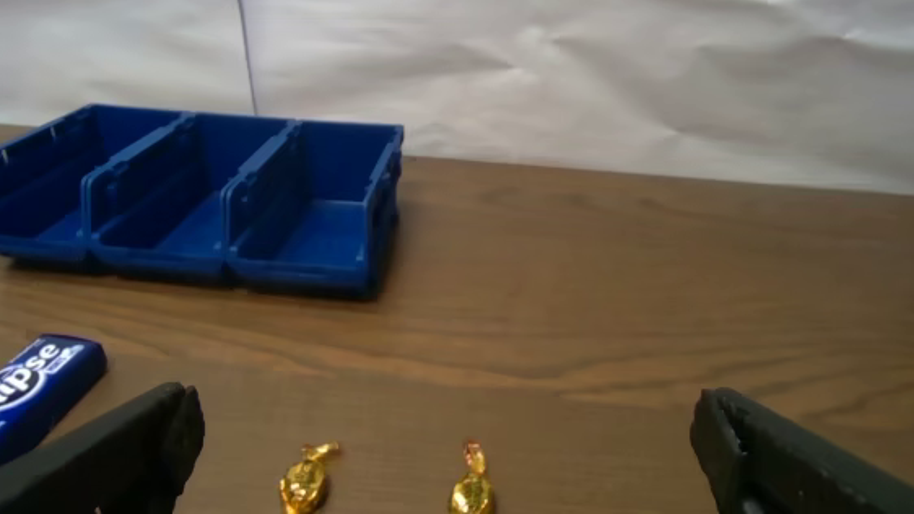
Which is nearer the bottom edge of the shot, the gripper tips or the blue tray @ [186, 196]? The gripper tips
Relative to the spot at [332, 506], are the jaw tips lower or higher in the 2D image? Higher
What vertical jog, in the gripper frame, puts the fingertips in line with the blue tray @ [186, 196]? 124 millimeters down
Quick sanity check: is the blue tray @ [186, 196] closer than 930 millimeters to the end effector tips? Yes
